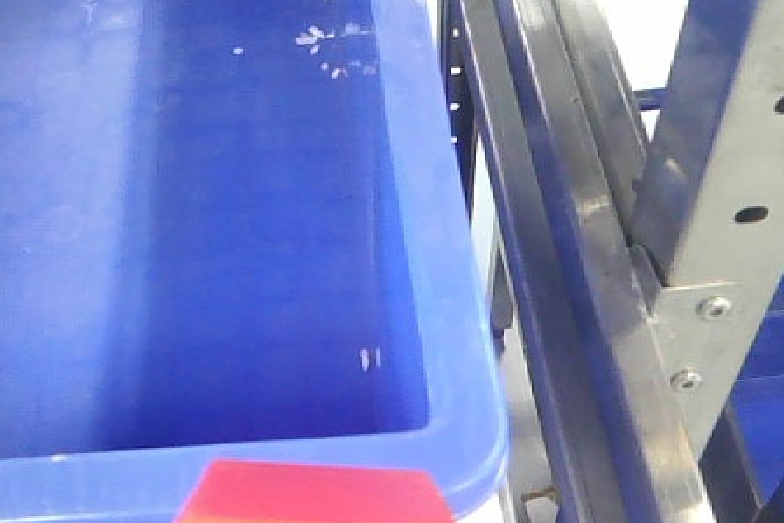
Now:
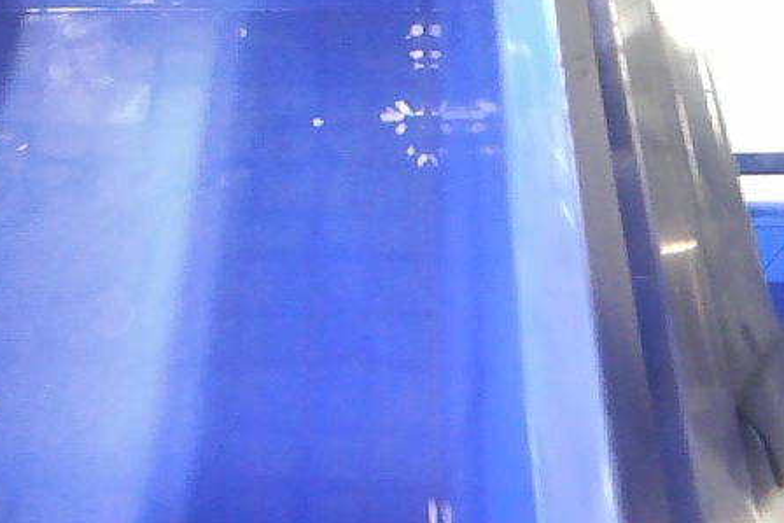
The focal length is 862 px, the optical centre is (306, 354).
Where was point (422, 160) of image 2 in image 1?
[335, 73]
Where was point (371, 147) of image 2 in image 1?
[289, 67]
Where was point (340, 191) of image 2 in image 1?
[263, 106]
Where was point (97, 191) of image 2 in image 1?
[41, 128]
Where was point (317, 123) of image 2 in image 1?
[238, 51]
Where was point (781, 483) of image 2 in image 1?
[665, 284]
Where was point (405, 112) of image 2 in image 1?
[317, 36]
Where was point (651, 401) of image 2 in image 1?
[557, 250]
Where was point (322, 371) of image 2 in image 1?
[257, 253]
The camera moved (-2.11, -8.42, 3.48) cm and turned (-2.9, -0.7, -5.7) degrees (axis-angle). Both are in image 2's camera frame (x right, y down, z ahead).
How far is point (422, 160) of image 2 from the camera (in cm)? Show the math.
Same point in image 1: (335, 73)
Lens distortion: small
With the camera's turn undone = (335, 73) rotated by (2.9, 0.7, 5.7) degrees = (377, 29)
Shift in y = 29 − 160 = -131 px
Pixels from centre = 29 − 354 = -325 px
Depth = (focal length × move down − pixels from centre × move ahead) ÷ shift = (862 × (-8.42) − (-325) × 3.48) ÷ (-131) = (-7258.04 − (-1131)) ÷ (-131) = -6127.04 ÷ (-131) = 46.8 cm
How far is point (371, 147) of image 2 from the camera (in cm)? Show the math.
Same point in image 1: (289, 67)
Lens distortion: small
With the camera's turn undone = (289, 67) rotated by (2.9, 0.7, 5.7) degrees = (331, 18)
Shift in y = 18 − 147 = -129 px
Pixels from centre = 18 − 354 = -336 px
Depth = (focal length × move down − pixels from centre × move ahead) ÷ shift = (862 × (-8.42) − (-336) × 3.48) ÷ (-129) = (-7258.04 − (-1169.28)) ÷ (-129) = -6088.76 ÷ (-129) = 47.2 cm
